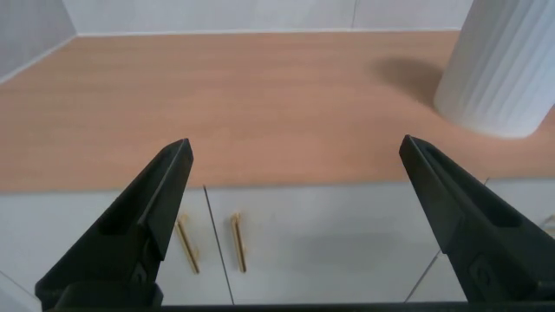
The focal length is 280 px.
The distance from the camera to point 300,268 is 492 millimeters.
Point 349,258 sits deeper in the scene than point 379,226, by 67 millimeters.
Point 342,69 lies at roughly 560 millimeters from the camera.
